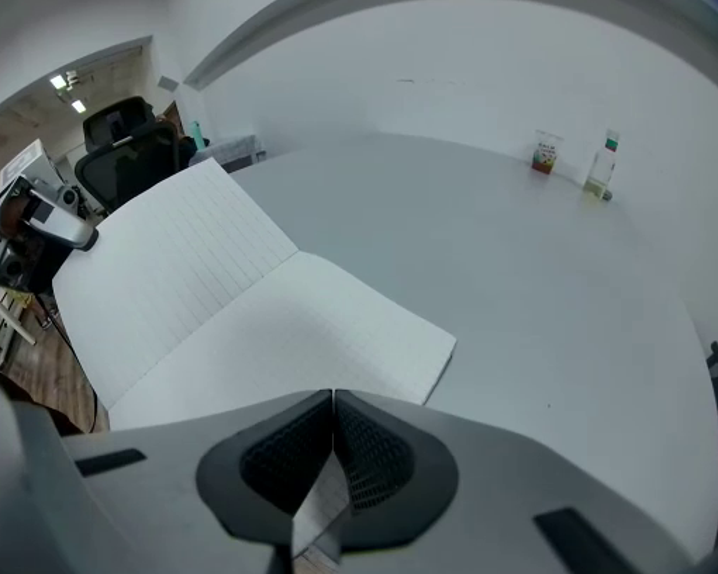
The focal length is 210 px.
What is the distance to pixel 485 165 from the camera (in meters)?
0.481

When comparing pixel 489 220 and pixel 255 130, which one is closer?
pixel 489 220

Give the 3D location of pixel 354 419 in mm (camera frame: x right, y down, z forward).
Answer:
(-1, 56, 81)

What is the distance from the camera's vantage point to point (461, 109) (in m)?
0.617

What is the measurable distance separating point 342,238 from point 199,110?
2.670 meters

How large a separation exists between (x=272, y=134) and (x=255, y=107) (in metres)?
0.262

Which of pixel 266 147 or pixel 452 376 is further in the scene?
pixel 266 147

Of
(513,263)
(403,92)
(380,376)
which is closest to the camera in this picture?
(380,376)

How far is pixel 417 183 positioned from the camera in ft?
1.155

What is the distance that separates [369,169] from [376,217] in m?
0.215

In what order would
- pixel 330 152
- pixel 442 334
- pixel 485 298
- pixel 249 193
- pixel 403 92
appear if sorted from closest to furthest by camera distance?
pixel 442 334 < pixel 485 298 < pixel 249 193 < pixel 330 152 < pixel 403 92

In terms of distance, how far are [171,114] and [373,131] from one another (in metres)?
3.230

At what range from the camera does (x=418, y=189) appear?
33.4 centimetres

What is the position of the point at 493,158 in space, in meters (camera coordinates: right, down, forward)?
(0.426, -0.395, 0.555)

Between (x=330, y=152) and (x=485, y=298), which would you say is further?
(x=330, y=152)

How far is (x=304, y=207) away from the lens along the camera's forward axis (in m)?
0.287

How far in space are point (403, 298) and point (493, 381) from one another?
0.290 ft

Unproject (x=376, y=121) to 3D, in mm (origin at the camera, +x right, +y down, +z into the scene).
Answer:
(95, -750, 829)

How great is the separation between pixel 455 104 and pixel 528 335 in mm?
881

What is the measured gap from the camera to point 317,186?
0.345 metres

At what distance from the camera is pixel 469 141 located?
0.677 meters

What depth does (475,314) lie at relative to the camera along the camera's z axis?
6.32 inches

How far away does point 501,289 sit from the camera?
0.179 metres
